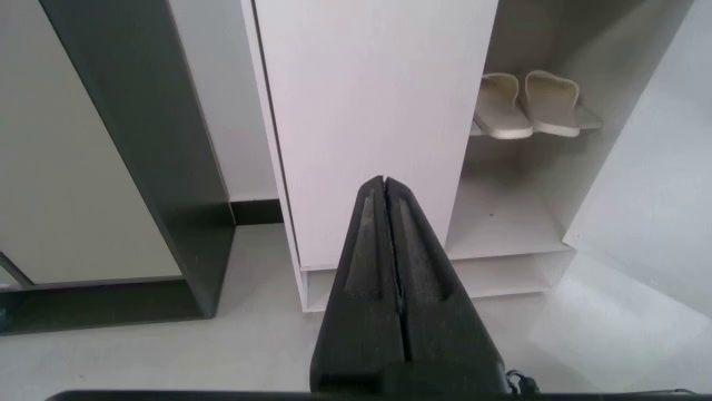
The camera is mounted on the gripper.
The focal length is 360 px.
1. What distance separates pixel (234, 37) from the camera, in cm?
Roughly 48.1 cm.
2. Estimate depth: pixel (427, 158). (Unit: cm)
Roughly 37.7 cm.
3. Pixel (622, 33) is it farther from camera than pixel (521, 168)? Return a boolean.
False
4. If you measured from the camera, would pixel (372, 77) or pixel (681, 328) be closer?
Pixel (372, 77).
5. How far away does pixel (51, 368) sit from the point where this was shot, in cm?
Roughly 48.6 cm.
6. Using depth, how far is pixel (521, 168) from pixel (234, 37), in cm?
Roughly 48.6 cm.
